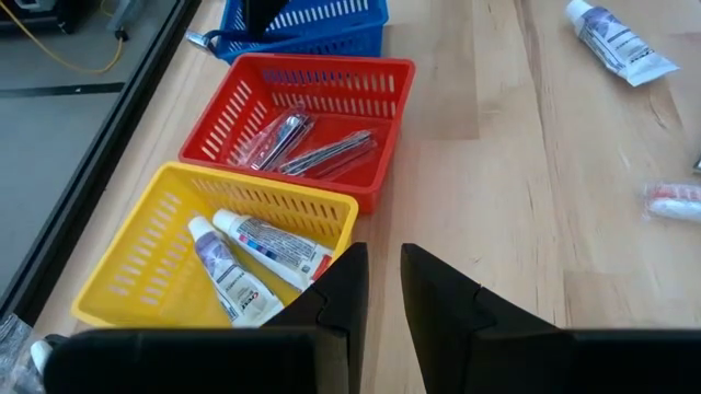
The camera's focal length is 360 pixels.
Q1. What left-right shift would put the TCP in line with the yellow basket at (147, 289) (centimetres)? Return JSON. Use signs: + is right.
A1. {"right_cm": -15.6}

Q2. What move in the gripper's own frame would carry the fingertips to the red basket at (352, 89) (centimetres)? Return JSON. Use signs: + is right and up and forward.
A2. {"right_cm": -1.2, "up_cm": 4.2, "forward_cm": 20.4}

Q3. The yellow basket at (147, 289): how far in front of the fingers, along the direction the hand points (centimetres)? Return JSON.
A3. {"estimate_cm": 11.5}

